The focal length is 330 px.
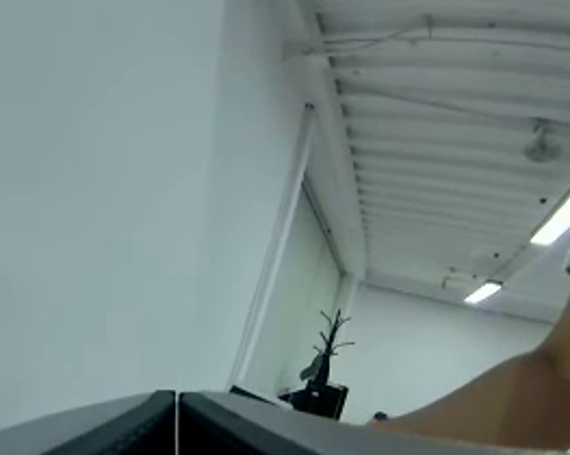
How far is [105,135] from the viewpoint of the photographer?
2.084 feet

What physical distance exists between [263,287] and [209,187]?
28.41 inches

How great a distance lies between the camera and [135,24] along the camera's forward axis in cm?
66.8

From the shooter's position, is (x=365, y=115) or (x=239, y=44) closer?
(x=239, y=44)

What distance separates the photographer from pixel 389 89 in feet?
6.480

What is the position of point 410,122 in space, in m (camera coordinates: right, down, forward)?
(0.852, -0.682, 2.200)

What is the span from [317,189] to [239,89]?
68.60 inches

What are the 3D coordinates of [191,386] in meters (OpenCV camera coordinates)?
(-0.335, 0.631, 1.172)

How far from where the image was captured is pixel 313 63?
1.636m

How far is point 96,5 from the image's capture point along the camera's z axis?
0.549 meters

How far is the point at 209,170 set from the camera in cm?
107.2

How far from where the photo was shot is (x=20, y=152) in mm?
449

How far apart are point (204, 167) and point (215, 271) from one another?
402mm

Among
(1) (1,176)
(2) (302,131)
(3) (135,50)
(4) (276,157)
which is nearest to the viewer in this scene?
(1) (1,176)

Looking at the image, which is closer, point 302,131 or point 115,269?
point 115,269

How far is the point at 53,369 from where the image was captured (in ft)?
1.845

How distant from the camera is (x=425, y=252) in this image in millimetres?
4088

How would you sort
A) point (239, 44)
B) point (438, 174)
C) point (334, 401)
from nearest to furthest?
point (239, 44), point (438, 174), point (334, 401)

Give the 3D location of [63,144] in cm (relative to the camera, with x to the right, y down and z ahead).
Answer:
(-42.6, -17.4, 53.7)

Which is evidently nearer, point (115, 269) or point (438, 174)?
point (115, 269)

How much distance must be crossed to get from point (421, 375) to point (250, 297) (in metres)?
4.264

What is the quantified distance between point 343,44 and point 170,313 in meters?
1.593

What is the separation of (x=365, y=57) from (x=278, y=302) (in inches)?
68.86
